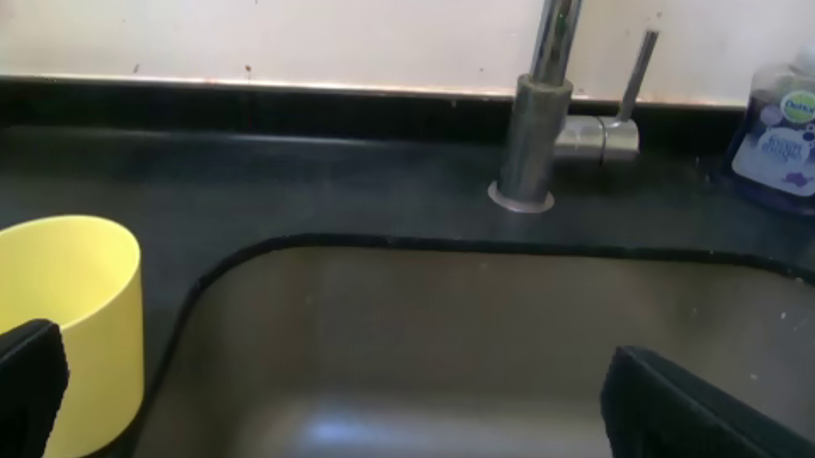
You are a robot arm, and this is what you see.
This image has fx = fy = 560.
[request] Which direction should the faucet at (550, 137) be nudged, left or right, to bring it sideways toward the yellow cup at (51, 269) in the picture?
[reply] left
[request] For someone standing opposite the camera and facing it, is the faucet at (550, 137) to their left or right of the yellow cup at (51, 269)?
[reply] left
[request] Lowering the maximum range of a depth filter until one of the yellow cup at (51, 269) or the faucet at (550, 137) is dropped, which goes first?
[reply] the faucet
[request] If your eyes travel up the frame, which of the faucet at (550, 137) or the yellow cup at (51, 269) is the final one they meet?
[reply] the faucet
